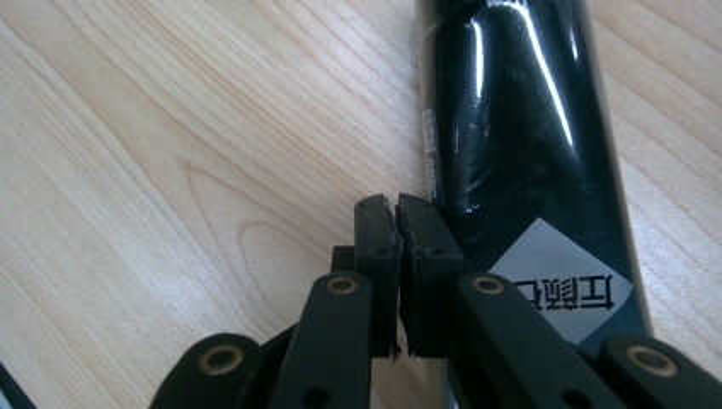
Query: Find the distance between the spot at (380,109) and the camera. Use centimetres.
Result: 11.9 centimetres
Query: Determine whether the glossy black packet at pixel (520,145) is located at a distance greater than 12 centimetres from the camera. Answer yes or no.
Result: No
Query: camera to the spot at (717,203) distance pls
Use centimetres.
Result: 10.4 centimetres
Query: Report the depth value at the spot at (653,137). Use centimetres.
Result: 10.7 centimetres
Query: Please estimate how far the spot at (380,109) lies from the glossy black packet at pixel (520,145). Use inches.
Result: 1.9 inches
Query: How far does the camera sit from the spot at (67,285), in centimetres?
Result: 13.2 centimetres
